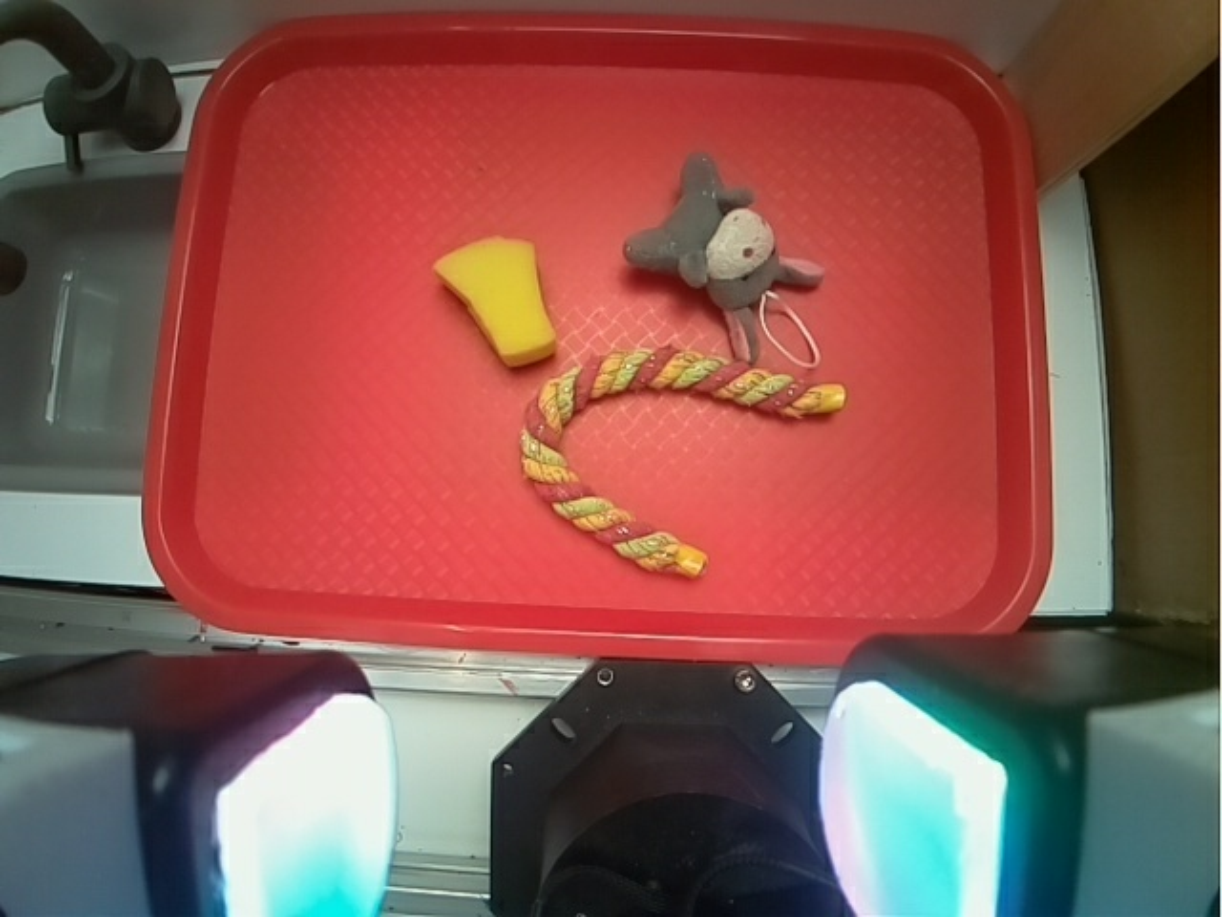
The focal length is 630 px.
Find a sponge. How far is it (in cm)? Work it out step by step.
Location: (499, 298)
Endpoints: (480, 242), (511, 368)
Size in pixels = √((511 - 480)² + (368 - 242)²) = 130 px
True size ≈ 6.2 cm
Distance = focal length · true size / size in pixels = 630 · 6.2 / 130 = 30.0 cm
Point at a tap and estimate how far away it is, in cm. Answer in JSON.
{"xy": [96, 86], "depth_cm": 28.5}
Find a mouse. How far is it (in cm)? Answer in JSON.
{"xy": [716, 237], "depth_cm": 27.4}
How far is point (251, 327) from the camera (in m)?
0.304
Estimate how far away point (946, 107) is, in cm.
30.7
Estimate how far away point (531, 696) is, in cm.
29.2
